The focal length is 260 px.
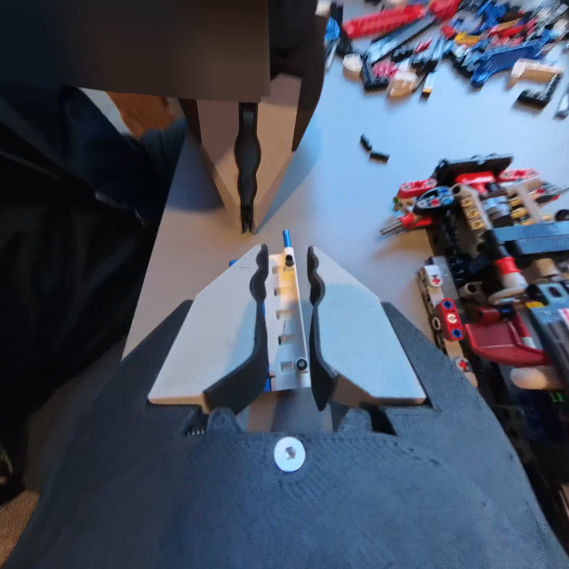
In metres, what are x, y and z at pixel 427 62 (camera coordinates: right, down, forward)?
(0.135, -0.210, 0.236)

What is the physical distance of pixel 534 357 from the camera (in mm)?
113

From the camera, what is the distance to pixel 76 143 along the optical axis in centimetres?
21.2

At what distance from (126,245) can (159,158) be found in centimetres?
15.6

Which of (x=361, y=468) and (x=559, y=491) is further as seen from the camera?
(x=559, y=491)

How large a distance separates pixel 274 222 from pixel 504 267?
0.476ft

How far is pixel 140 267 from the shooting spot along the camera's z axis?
0.243m

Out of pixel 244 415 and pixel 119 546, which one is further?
pixel 244 415

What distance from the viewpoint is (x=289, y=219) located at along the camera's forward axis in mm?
204

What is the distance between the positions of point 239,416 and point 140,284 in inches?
6.36

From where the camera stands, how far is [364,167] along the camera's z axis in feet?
0.704

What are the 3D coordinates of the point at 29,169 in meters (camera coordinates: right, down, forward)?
(-0.171, -0.078, 0.175)

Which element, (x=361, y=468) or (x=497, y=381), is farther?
(x=497, y=381)

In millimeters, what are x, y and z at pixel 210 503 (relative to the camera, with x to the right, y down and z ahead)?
(-12, 36, 45)

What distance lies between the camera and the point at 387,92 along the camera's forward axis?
246 millimetres

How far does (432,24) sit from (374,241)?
282 millimetres

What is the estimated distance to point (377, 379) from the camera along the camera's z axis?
6.9 cm

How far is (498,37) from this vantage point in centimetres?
25.0

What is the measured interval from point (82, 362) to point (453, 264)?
0.987 ft

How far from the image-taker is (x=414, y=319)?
6.52 inches

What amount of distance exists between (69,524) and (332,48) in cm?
38.6

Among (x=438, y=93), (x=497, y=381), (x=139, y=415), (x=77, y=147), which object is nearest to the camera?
(x=139, y=415)

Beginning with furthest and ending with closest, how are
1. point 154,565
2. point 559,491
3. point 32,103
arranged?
point 32,103
point 559,491
point 154,565
